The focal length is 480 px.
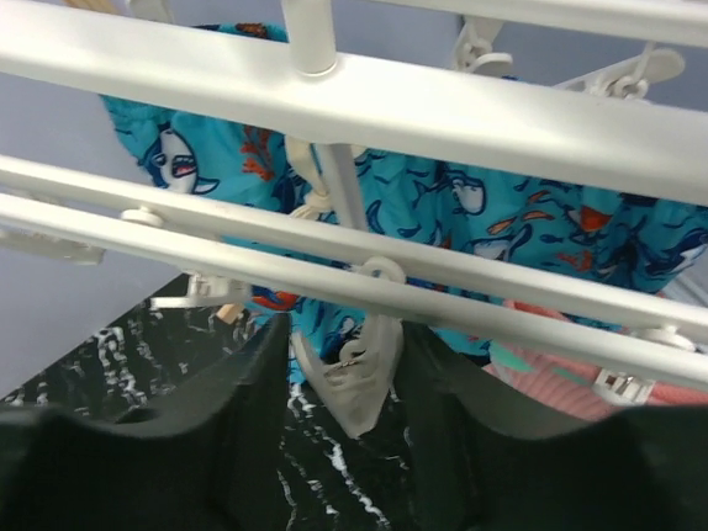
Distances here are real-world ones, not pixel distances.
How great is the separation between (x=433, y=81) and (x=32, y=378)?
0.79 meters

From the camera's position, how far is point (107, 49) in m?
0.13

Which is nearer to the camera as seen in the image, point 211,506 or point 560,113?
point 211,506

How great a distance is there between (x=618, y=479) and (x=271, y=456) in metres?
0.09

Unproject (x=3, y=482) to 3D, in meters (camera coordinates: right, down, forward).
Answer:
(-0.023, 0.014, 0.031)

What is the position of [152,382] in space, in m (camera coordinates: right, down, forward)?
(-0.271, 0.158, 0.645)

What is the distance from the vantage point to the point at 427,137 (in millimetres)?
121

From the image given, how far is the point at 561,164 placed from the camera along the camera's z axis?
0.12 metres

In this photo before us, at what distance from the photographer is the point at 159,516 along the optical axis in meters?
0.05

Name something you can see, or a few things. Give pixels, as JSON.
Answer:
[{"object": "empty white clip", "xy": [354, 376]}]

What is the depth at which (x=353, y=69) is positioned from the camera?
0.420ft

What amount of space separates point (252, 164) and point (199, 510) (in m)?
0.26

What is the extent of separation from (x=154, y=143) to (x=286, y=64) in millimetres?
180

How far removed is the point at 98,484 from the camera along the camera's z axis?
0.136ft

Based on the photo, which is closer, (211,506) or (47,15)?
(211,506)

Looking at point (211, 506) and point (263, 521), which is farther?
point (263, 521)

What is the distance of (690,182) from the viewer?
4.35 inches

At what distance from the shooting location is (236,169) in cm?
29.7
